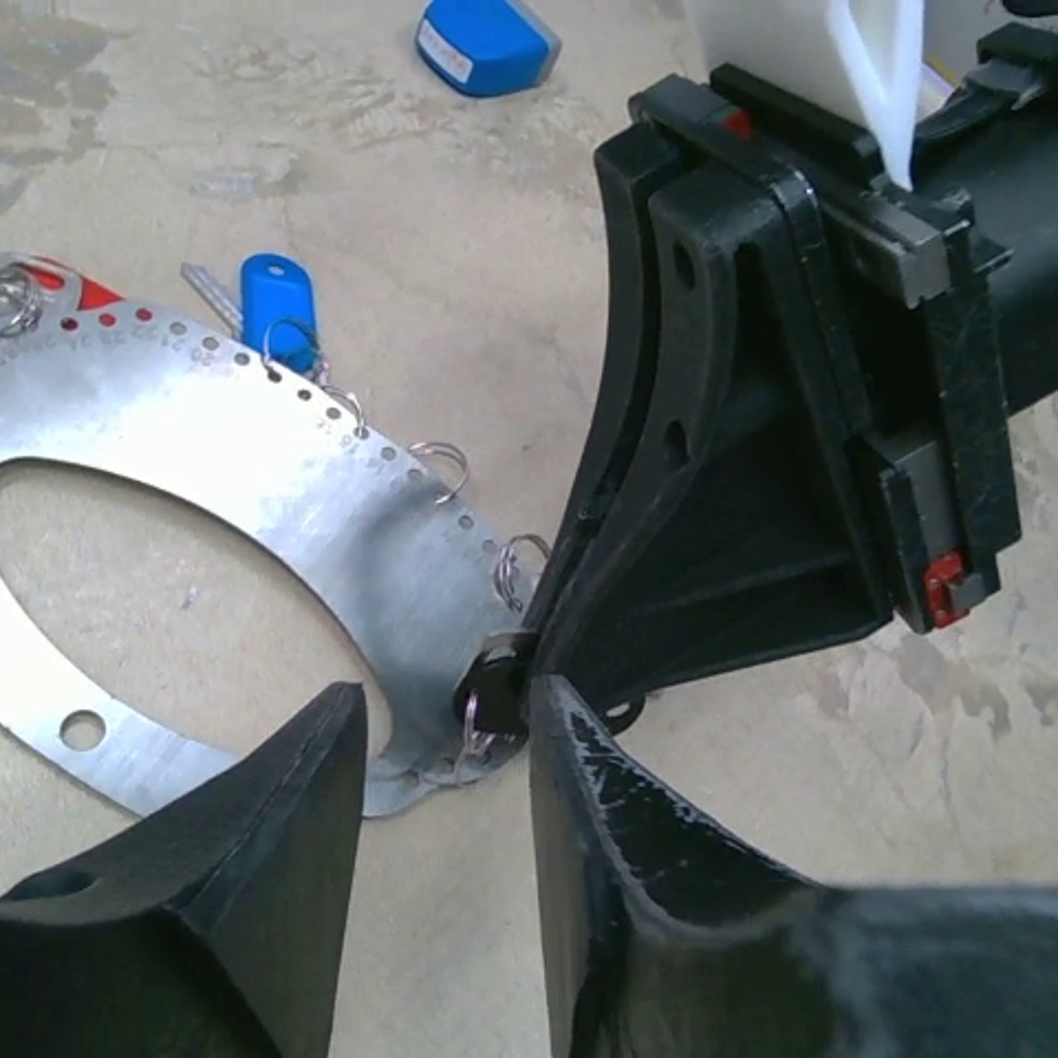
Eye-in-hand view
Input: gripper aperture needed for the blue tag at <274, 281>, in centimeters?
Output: 2.1 cm
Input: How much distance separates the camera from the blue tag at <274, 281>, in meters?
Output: 0.287 m
